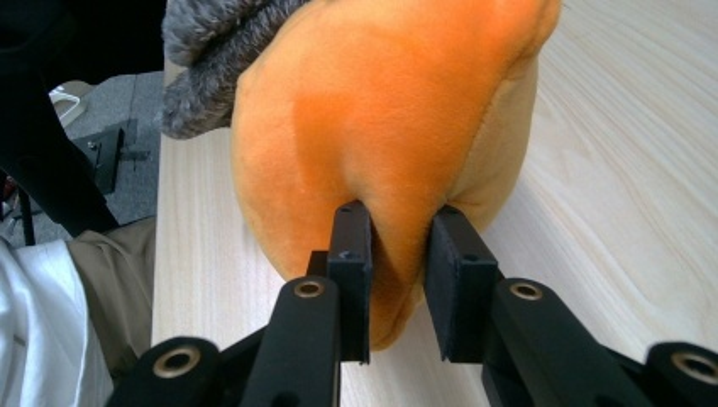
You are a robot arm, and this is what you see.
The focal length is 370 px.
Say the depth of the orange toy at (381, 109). 0.081 meters.
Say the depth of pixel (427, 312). 0.174 meters.
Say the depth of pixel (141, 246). 0.322 meters.
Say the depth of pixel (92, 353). 0.260 meters.
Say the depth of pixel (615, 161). 0.212 meters.
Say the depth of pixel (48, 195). 0.420 meters.
